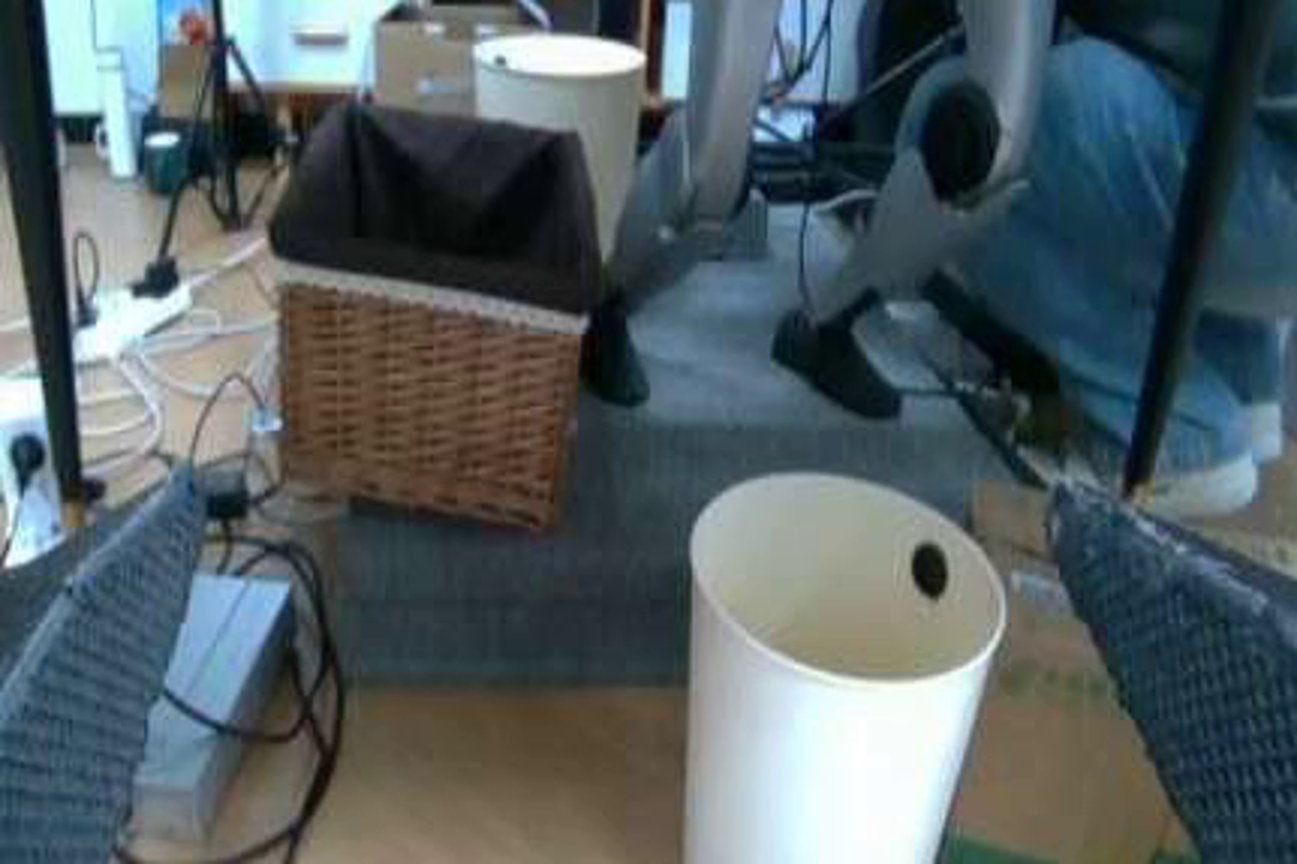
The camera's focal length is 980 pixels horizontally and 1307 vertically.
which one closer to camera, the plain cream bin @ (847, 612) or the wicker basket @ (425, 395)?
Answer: That would be the plain cream bin.
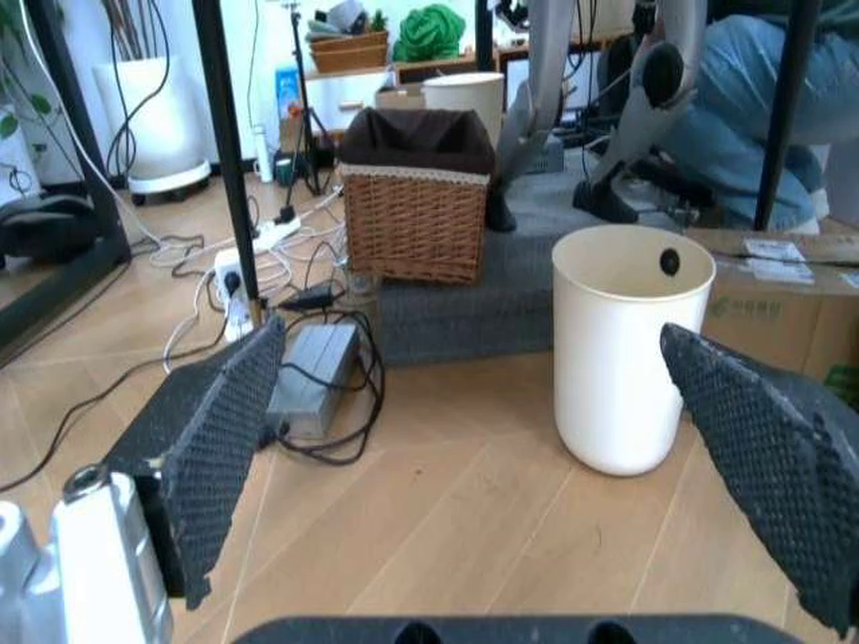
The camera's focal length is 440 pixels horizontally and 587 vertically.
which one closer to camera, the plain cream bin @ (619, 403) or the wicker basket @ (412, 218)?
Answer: That would be the plain cream bin.
